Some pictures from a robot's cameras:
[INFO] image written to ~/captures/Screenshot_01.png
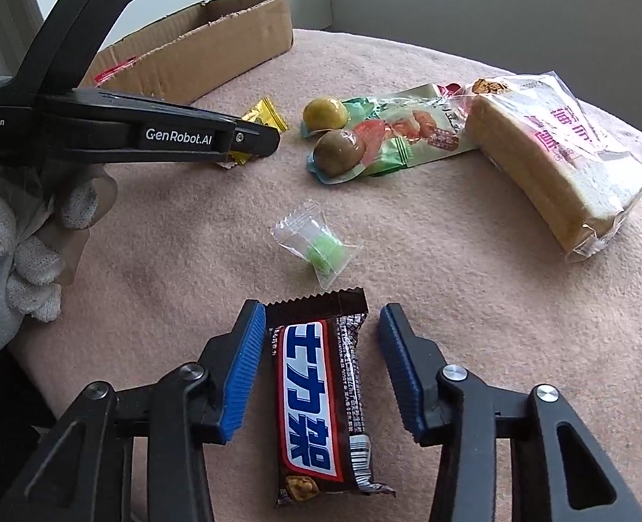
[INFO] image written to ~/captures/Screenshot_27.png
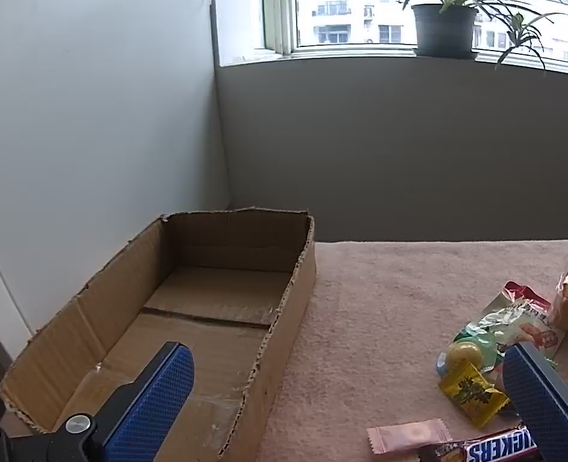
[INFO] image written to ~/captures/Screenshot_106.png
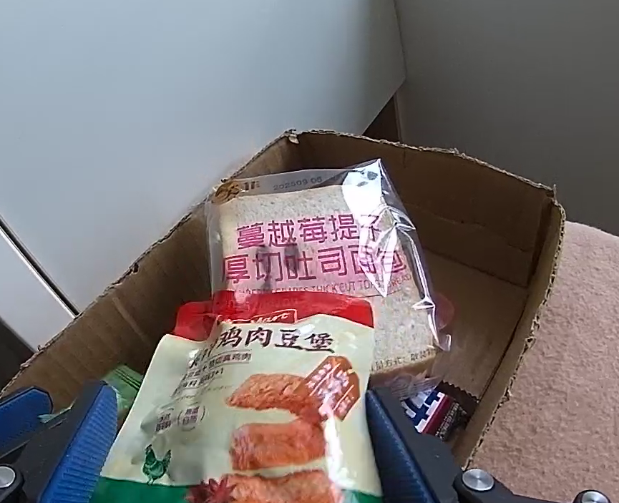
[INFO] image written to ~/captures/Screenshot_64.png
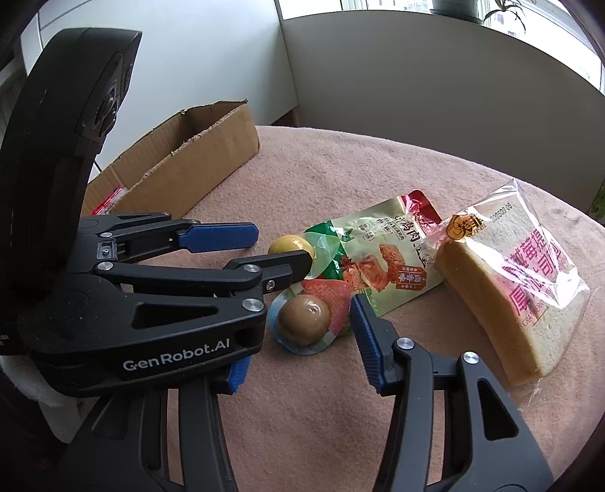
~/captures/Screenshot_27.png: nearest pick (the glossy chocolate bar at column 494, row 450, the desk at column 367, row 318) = glossy chocolate bar
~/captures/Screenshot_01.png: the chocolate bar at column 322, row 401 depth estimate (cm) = 9.8
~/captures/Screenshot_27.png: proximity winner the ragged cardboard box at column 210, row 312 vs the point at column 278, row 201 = ragged cardboard box at column 210, row 312
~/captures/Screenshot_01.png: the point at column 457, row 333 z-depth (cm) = 11.8
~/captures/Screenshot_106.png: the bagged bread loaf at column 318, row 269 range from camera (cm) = 17.0
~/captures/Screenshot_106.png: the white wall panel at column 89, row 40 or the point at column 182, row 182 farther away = point at column 182, row 182
